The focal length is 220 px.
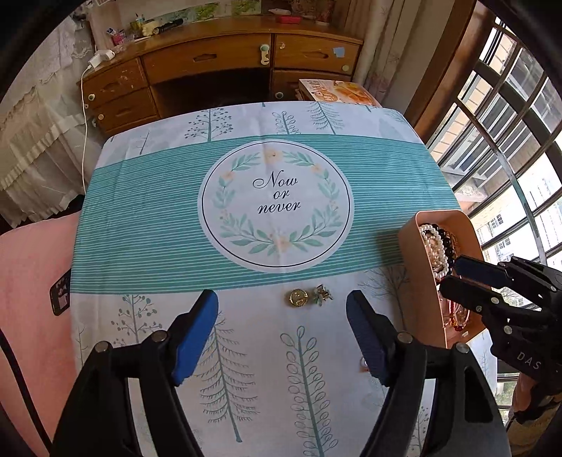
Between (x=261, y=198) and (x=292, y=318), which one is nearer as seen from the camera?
(x=292, y=318)

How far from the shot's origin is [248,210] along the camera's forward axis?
0.864ft

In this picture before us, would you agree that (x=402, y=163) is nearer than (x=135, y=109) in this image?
Yes

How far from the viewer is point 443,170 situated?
3.450 ft

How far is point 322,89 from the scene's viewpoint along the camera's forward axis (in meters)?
0.563

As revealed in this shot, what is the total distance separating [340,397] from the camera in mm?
182

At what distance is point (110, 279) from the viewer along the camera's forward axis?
8.45 inches

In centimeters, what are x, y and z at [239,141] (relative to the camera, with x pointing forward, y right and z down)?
(31.1, -6.4, -15.2)

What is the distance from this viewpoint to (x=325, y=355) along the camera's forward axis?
0.202 meters

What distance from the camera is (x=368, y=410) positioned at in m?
0.174

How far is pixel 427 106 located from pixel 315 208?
68.5cm

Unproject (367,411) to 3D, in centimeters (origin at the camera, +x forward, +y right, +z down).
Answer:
(17.4, 10.1, 19.9)

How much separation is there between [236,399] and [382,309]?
19.2 cm

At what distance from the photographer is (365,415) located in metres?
0.172

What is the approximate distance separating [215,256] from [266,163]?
0.489 feet

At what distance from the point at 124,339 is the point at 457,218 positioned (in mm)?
483
